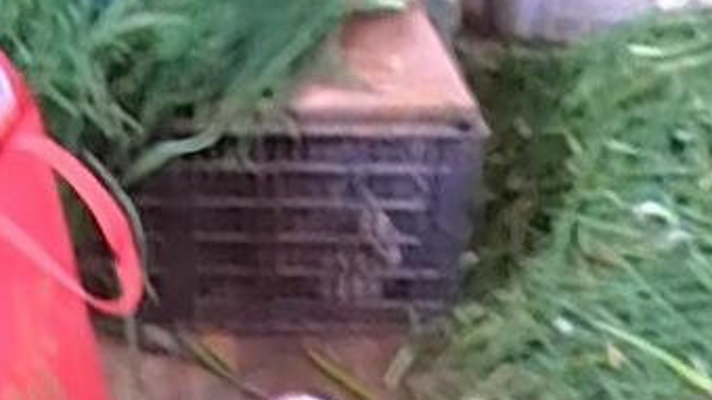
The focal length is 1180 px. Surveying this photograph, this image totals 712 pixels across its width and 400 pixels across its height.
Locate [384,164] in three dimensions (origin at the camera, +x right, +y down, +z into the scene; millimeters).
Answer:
(29, -38, 1257)

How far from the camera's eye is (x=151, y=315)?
133.0cm

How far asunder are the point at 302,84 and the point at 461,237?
25.3cm

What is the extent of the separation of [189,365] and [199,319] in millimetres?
84

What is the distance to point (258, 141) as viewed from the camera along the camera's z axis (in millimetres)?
1206

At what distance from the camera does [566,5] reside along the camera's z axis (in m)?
1.939

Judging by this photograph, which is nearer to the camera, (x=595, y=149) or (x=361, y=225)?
(x=361, y=225)

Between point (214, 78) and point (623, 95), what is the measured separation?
0.521 meters

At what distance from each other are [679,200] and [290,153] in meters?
0.434

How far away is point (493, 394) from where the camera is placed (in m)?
1.248

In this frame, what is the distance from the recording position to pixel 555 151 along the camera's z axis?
1467 millimetres

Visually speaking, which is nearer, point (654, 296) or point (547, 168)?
point (654, 296)

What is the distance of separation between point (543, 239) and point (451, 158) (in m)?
0.208

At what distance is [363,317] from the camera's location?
1.359 meters

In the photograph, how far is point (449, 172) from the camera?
4.154 ft

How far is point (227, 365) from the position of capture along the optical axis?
1.278 metres

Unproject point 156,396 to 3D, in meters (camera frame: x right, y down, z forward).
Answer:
(-0.213, 0.210, 1.243)

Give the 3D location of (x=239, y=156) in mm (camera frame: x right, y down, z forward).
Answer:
(-120, -45, 1206)

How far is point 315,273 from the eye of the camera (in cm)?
131.3

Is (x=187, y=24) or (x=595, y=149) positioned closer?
(x=187, y=24)

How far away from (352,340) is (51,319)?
42.6 centimetres
